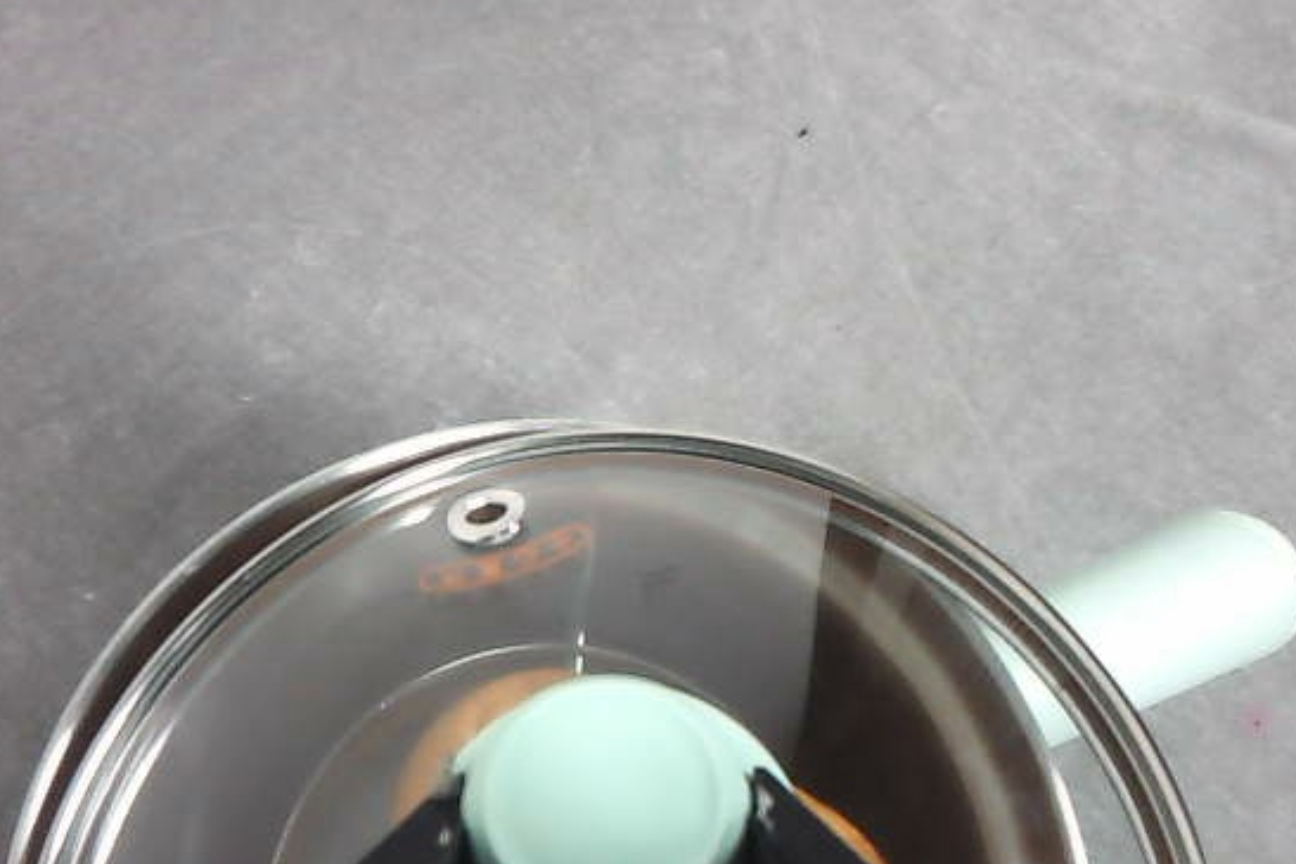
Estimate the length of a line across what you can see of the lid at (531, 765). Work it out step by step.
True span ~ 16.3 cm
Endpoints: (50, 775), (1154, 753)
Apparent span = sqrt((1154 - 50)**2 + (775 - 753)**2) = 1104 px
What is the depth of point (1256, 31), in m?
0.458
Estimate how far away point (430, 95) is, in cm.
40.8
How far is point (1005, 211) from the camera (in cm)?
40.5
